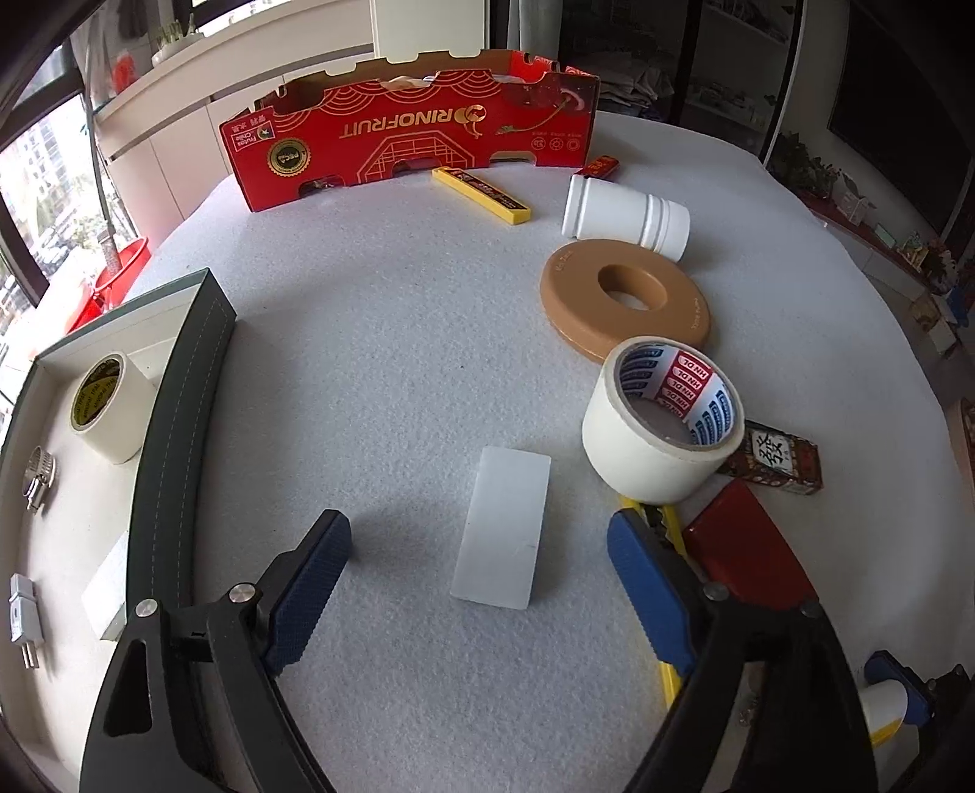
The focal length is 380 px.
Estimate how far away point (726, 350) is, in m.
0.155
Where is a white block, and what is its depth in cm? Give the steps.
Pixel: (503, 529)
Edges: (467, 520), (539, 534)
Apparent size = sqrt((539 - 467)^2 + (534 - 520)^2) = 73 px
Physical size: about 2.4 cm
Distance = focal length * physical size / apparent size = 380 * 2.4 / 73 = 12.5 cm
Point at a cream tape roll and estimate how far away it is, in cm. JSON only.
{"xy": [665, 416], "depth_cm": 13.4}
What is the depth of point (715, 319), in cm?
16.6
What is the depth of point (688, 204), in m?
0.237
